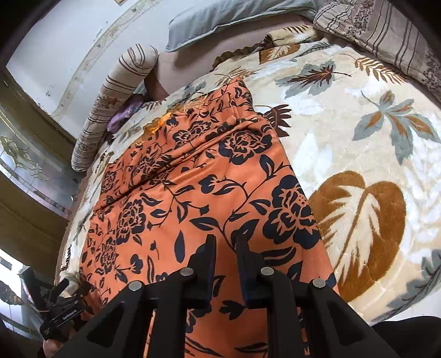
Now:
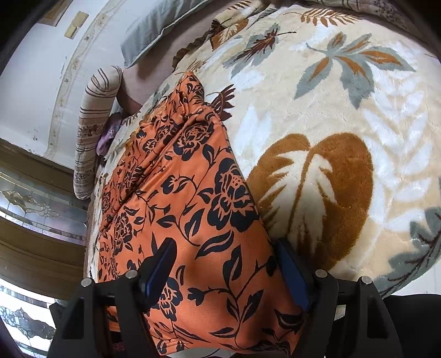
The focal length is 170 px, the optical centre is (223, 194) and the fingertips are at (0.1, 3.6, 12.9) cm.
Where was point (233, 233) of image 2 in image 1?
[295, 249]
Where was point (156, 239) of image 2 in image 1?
[187, 240]
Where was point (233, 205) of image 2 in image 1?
[299, 222]
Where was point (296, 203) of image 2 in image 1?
[352, 231]
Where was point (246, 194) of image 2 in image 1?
[312, 214]
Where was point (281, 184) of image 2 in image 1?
[340, 212]
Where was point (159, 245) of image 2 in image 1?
[193, 247]
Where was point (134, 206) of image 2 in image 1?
[156, 196]
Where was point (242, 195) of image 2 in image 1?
[309, 214]
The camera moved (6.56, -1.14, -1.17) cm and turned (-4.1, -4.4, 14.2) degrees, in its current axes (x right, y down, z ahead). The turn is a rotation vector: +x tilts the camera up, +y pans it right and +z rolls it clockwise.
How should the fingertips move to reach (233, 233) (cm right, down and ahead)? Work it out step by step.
Same point in image 1: (295, 249)
Lens distortion: too large to triangulate
Depth by eye ~ 12.8 cm
Right of the camera = (x - centre x) * depth / focal length = (233 - 223) * 12.8 / 170 = 0.8 cm
Down from the camera = (y - centre y) * depth / focal length = (233 - 194) * 12.8 / 170 = 2.9 cm
Offset = (right, down, depth) - fingertips = (0.8, 2.9, 12.8) - (0.1, 3.6, 12.9) = (0.7, -0.7, -0.1) cm
Would the fingertips close on that exact spot? yes
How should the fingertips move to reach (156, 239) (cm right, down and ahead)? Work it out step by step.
Same point in image 1: (187, 240)
Lens distortion: too large to triangulate
Depth by eye ~ 18.7 cm
Right of the camera ~ -8.0 cm
Down from the camera ~ 5.4 cm
Offset = (right, down, depth) - fingertips = (-8.0, 5.4, 18.7) - (0.1, 3.6, 12.9) = (-8.1, 1.8, 5.8) cm
Would the fingertips close on that exact spot? no
